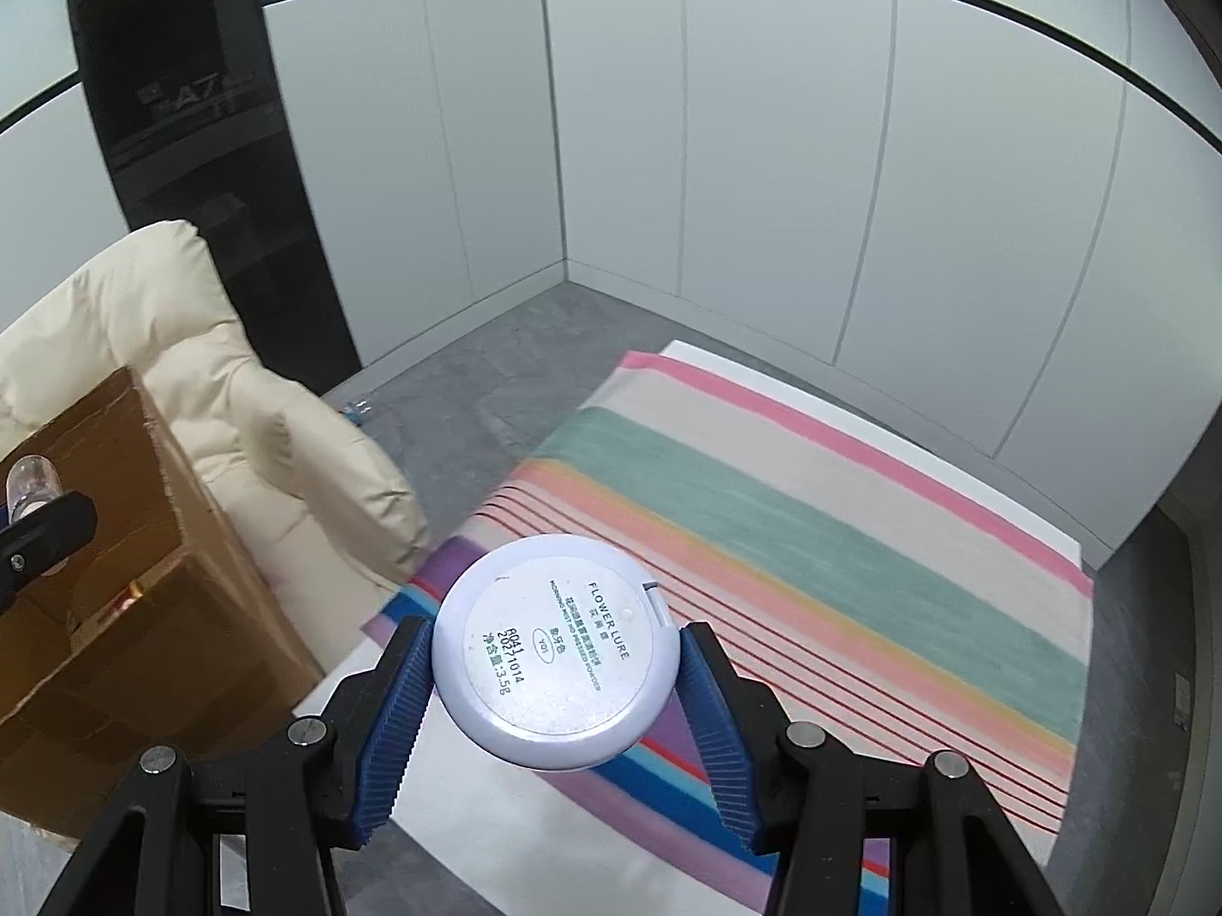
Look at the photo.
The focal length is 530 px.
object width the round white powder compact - 5 cm
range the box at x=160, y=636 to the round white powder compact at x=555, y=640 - 24 cm
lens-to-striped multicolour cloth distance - 34 cm
